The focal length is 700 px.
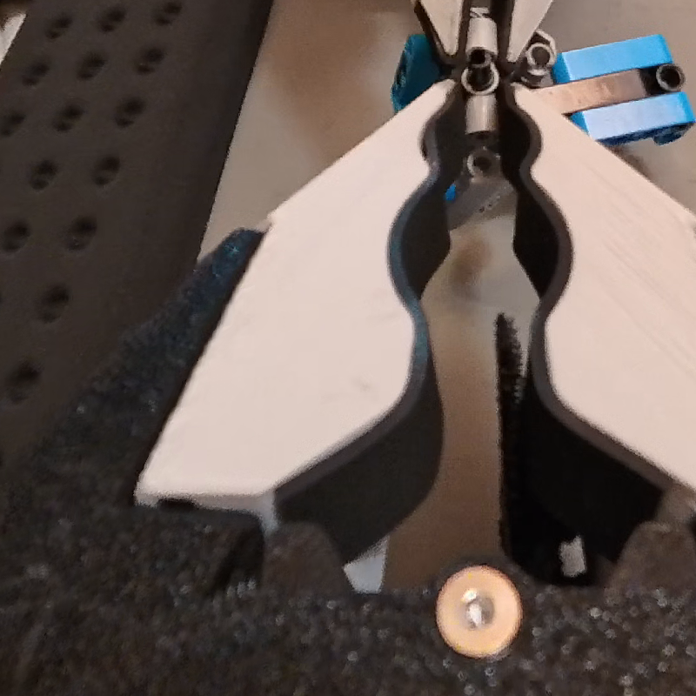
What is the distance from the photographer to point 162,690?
5.9 cm

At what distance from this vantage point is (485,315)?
0.605 feet

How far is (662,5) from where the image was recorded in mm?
185

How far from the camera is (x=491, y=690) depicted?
5.5cm

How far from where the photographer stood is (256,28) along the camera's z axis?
9.73 inches

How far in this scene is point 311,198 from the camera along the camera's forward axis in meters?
0.101

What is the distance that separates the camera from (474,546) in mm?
171

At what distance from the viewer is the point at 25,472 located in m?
0.078
